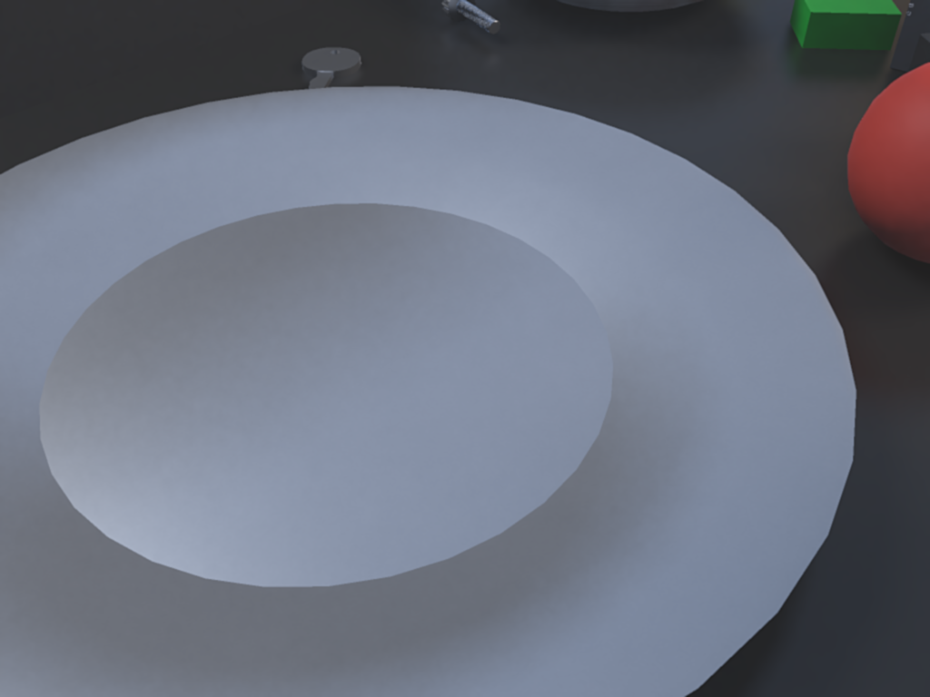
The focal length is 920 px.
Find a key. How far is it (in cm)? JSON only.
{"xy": [330, 65], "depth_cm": 37.5}
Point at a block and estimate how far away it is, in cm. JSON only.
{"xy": [845, 24], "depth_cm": 38.6}
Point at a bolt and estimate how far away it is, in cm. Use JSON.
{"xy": [469, 13], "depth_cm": 40.4}
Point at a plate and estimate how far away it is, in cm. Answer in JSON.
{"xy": [400, 407], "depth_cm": 22.3}
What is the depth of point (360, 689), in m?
0.158
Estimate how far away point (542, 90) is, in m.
0.364
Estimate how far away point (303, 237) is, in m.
0.279
